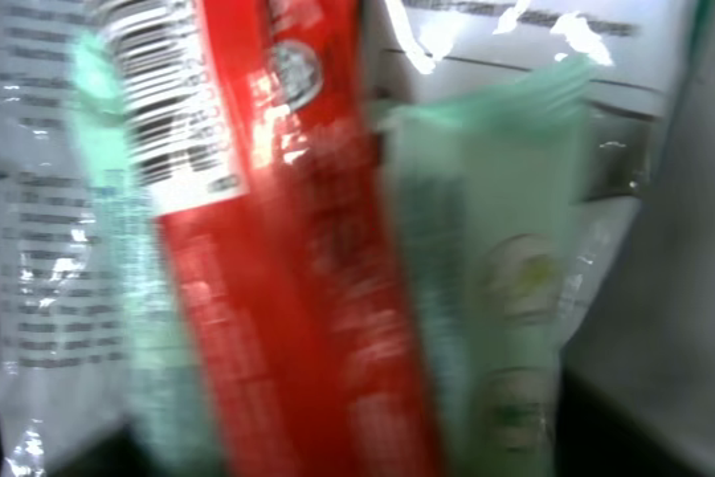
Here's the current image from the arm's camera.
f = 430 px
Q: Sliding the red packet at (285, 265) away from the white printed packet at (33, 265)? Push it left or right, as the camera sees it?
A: right
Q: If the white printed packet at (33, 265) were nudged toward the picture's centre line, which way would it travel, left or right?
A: right
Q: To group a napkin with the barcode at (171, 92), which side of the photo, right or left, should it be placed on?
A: left
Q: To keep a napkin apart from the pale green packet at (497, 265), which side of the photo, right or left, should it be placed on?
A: left
